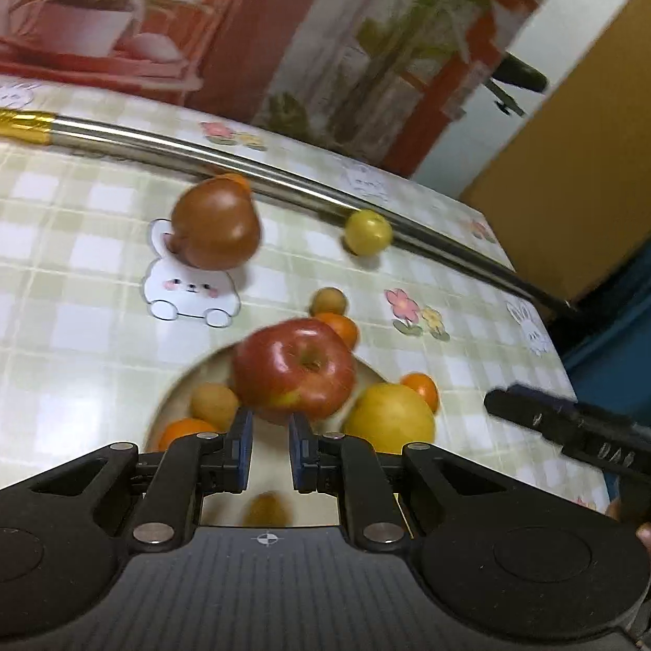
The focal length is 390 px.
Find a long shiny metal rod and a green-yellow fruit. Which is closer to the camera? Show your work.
Long shiny metal rod: at (27, 126), depth ≈ 26.8 cm
Green-yellow fruit: at (367, 236), depth ≈ 35.5 cm
Depths: 26.8 < 35.5
Closer to the camera: long shiny metal rod
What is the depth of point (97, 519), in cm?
6.4
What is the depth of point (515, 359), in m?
0.417
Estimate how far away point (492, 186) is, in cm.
62.6
